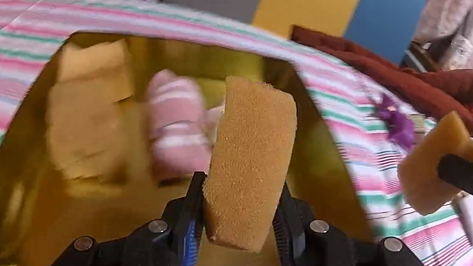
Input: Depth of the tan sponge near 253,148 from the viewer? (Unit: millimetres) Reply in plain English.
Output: Measured from the camera, the tan sponge near 253,148 is 91 millimetres away.
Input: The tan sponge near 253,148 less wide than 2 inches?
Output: yes
